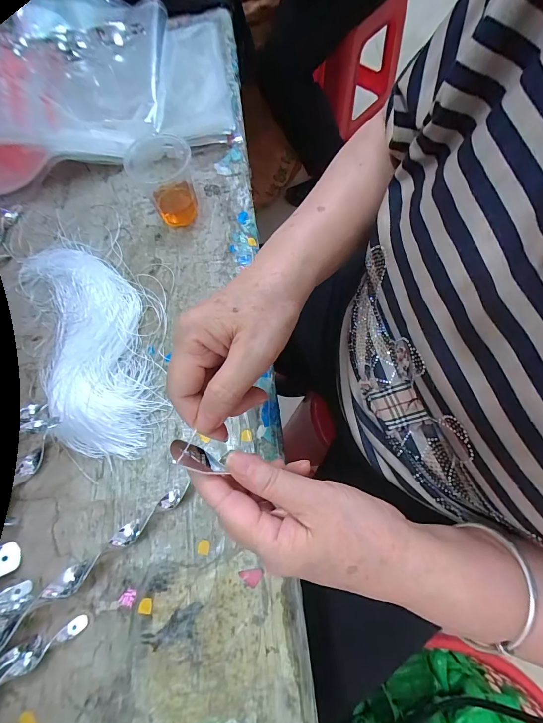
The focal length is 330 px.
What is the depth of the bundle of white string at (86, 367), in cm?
34.2
